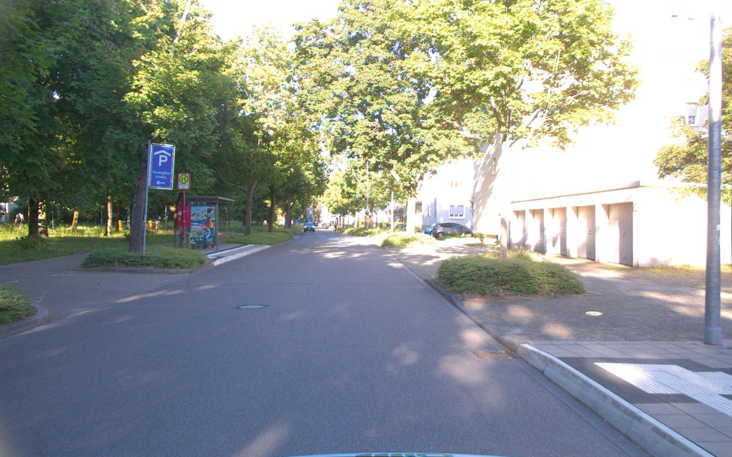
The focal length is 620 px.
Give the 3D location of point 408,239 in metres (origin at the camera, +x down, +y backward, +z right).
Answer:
(0.84, -36.91, 2.17)

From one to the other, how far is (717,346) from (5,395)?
8092mm

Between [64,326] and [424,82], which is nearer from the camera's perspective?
[64,326]

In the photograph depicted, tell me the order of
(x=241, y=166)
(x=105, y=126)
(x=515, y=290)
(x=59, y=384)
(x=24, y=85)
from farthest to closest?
(x=241, y=166) → (x=105, y=126) → (x=515, y=290) → (x=24, y=85) → (x=59, y=384)

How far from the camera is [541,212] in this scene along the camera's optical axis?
28680mm

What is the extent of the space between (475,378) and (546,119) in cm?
916

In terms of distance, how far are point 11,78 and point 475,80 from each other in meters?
8.49

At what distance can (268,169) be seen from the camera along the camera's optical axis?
41.9 m

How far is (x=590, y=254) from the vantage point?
22.8 metres

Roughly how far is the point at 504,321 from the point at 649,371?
386cm

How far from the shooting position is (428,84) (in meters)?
15.2

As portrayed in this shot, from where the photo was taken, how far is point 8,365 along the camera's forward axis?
744 centimetres

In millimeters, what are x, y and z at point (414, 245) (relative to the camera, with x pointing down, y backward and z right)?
(1154, -36408, 2541)

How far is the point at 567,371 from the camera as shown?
6.32 metres

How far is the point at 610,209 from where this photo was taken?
20.7 m

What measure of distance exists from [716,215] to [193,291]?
1121 cm

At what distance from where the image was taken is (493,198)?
44824 mm

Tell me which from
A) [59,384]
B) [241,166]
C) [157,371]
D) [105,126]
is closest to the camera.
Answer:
[59,384]

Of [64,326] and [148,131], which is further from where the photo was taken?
[148,131]

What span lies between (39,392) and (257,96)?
34.9 m

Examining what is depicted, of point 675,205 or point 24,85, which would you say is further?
point 675,205

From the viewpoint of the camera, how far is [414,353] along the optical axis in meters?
7.92

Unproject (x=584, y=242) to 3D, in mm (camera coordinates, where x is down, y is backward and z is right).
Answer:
(622, -23415, 8095)
